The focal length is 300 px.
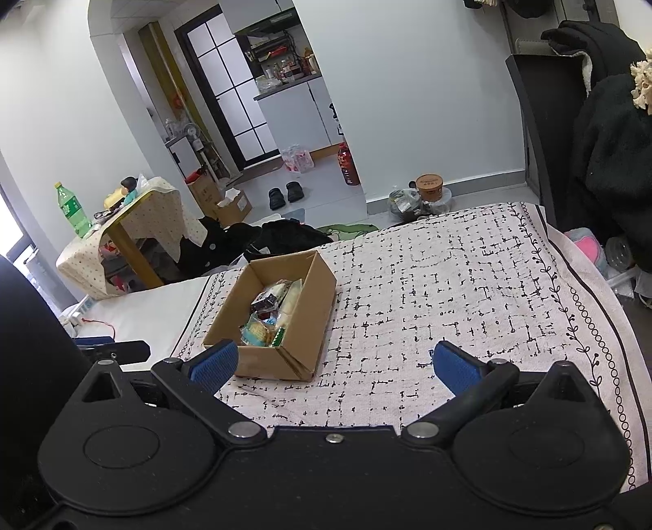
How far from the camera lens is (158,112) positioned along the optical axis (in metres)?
2.50

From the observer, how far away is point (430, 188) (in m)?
1.35

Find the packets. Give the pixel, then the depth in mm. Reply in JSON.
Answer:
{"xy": [269, 307], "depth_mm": 521}

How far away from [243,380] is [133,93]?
1942mm

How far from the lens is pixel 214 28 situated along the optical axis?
2.25 m

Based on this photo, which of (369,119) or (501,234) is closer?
(501,234)

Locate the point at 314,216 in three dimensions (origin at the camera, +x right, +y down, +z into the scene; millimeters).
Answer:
(-119, -323, 1852)

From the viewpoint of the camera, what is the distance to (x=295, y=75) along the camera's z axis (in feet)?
7.41

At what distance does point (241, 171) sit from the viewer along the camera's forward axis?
328.6 cm

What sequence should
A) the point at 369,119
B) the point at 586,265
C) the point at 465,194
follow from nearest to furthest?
the point at 586,265 < the point at 369,119 < the point at 465,194

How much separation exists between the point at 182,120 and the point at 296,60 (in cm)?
140.2

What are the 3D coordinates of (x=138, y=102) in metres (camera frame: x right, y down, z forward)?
(-1.246, -1.059, 1.428)

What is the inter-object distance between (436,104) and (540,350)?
1.30 meters

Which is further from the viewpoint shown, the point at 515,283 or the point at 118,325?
the point at 118,325

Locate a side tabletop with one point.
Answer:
[122,220]

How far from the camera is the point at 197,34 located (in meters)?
2.28

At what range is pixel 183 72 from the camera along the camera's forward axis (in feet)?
8.29

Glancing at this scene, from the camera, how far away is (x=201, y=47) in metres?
2.38

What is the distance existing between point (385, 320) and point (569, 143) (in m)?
0.45

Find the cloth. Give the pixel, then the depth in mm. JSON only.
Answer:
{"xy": [448, 285], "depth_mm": 468}
